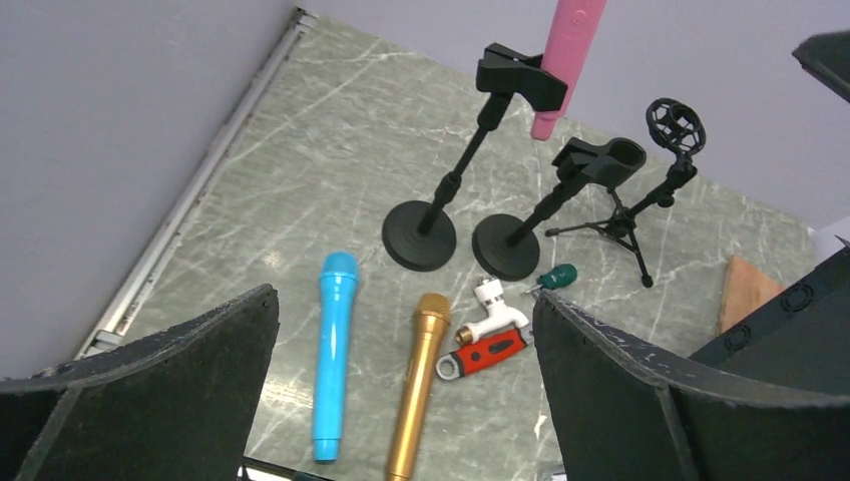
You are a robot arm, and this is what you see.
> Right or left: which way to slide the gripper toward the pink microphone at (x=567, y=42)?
I'd say right.
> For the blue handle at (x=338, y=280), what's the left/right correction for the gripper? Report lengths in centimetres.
9.9 centimetres left.
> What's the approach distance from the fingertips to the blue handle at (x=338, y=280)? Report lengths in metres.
Around 0.212 metres forward.
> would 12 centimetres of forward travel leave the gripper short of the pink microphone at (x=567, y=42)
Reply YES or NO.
YES
